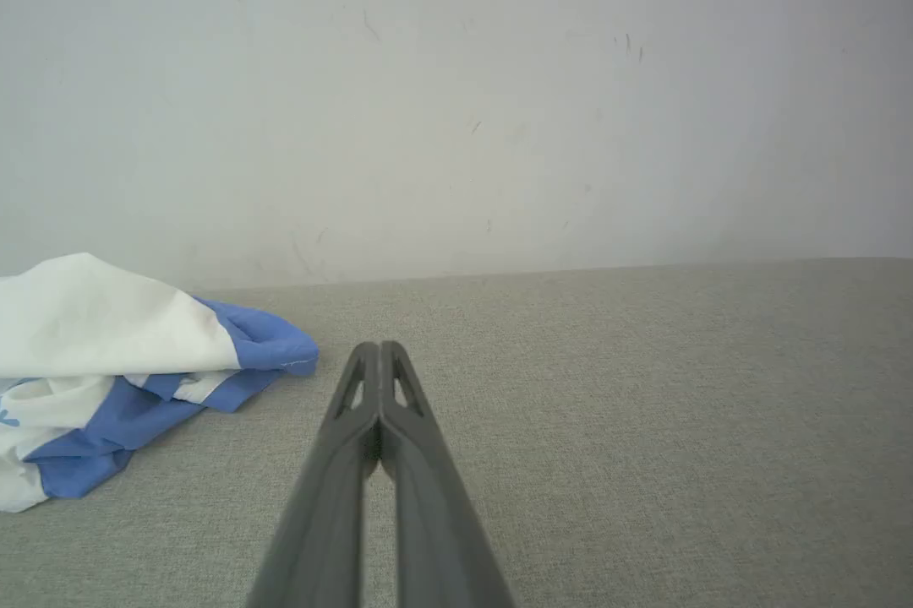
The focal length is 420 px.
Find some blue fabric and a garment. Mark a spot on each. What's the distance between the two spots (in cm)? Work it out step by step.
Blue fabric: at (78, 458), depth ~ 24.1 cm
Garment: at (51, 361), depth ~ 23.6 cm
Gap across the image ~ 5.9 cm
Depth gap = 24.1 - 23.6 = 0.5 cm
Total distance = sqrt(gap across the image**2 + depth gap**2) = sqrt(5.9**2 + 0.5**2) = 5.9 cm
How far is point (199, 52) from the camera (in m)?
0.445
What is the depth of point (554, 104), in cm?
49.0
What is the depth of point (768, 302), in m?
0.374
